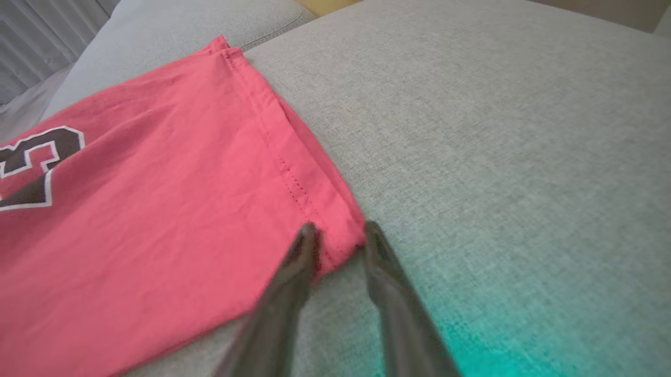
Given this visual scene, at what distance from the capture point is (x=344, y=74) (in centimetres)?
17.7

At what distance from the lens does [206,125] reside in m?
0.161

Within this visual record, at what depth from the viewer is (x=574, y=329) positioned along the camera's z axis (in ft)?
0.241

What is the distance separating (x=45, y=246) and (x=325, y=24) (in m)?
0.286

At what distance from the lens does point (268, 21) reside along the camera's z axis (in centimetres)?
41.8

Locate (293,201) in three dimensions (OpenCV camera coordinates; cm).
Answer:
(-1.9, -0.3, 11.6)

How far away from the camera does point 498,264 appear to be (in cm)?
8.8

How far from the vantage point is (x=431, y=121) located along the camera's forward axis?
13.2 cm

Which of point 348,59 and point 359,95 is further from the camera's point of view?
point 348,59

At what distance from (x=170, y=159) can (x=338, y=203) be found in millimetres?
111

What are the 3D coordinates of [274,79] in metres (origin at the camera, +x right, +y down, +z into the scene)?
(-0.046, -0.099, 0.196)

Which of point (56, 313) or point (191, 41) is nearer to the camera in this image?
point (56, 313)

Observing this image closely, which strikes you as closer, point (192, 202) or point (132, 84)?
point (192, 202)

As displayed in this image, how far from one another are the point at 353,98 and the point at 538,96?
9.7cm

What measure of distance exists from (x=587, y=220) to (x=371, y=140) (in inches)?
3.65

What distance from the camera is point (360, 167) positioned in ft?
0.404

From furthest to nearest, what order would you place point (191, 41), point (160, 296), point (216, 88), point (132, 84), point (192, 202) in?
point (191, 41) → point (132, 84) → point (216, 88) → point (192, 202) → point (160, 296)

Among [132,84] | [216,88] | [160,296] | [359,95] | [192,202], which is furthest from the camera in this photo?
[132,84]

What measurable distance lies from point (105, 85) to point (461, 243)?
552mm

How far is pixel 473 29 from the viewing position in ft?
0.598

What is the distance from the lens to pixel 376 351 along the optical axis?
0.081 metres

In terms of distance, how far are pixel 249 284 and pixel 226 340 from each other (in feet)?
0.068

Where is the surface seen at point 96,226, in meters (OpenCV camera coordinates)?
(-0.126, 0.009, 0.132)
